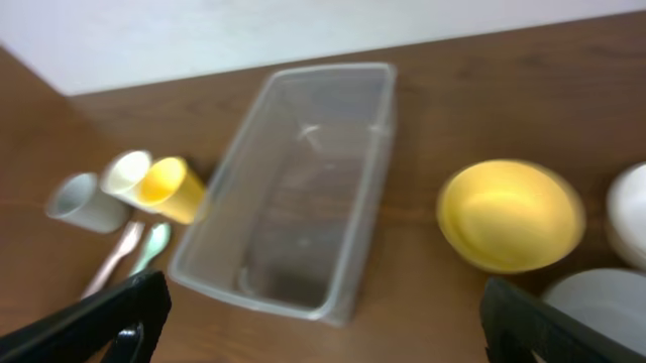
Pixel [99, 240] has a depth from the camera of 54 cm.
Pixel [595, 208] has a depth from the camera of 33 cm.
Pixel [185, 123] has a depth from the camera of 65 cm.
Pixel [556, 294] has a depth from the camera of 30 cm.
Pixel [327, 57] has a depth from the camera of 62 cm.
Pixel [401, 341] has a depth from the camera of 32 cm.
